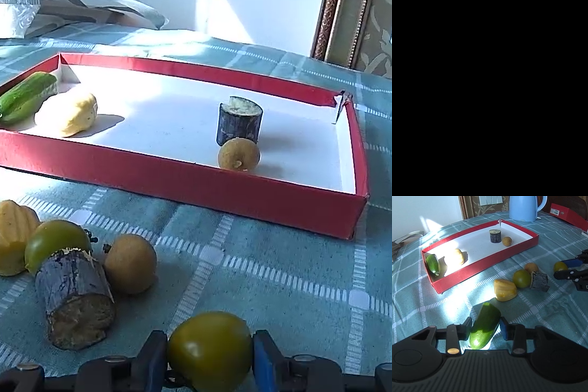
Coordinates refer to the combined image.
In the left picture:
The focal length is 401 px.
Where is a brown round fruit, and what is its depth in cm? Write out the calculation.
Pixel: (130, 263)
Endpoints: (128, 295), (131, 233)
Apparent span = √((131 − 128)² + (295 − 233)²) = 62 px
Physical span ≈ 3.1 cm
Depth = focal length × physical span / apparent span = 401 × 3.1 / 62 = 20.1 cm
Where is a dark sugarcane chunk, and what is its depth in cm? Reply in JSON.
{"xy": [76, 303], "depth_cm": 16.3}
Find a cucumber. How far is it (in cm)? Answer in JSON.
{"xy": [23, 98], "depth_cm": 31.0}
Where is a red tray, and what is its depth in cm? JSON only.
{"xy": [158, 178], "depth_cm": 25.1}
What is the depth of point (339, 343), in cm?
19.7
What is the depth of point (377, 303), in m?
0.220
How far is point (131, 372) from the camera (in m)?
0.098
